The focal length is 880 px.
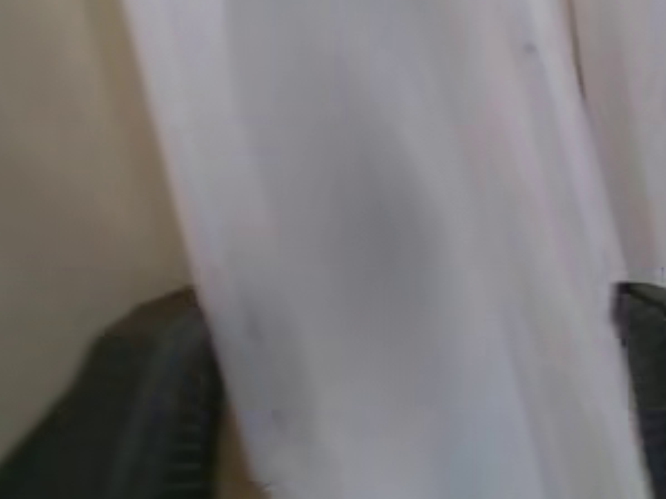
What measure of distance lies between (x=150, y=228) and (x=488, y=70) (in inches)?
2.89

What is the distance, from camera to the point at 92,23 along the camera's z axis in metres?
0.098

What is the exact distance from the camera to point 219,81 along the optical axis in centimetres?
10.3

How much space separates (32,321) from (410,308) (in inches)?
2.11

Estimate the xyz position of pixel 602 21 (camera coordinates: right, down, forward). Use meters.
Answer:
(0.049, -0.042, 0.161)

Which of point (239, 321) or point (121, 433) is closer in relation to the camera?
point (121, 433)

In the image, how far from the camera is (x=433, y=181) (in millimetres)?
132

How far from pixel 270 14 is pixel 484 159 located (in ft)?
0.150

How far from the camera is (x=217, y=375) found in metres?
0.090

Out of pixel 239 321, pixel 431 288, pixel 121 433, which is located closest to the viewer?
pixel 121 433

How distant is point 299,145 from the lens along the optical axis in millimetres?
111

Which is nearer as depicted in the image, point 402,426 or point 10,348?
point 10,348

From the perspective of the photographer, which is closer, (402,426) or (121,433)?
(121,433)

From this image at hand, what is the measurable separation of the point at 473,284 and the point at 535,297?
15 millimetres

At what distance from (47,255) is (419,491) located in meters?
0.056

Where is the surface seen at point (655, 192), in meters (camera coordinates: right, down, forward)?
(0.058, -0.010, 0.159)

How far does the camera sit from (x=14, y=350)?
8.6 cm

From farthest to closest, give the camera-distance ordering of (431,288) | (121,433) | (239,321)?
(431,288)
(239,321)
(121,433)

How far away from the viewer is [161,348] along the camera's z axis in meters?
0.086

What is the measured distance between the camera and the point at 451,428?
12.3 centimetres

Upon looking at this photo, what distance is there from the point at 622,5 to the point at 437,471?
94 millimetres

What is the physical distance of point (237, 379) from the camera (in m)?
0.093

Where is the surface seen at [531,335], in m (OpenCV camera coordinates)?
(0.031, 0.014, 0.141)
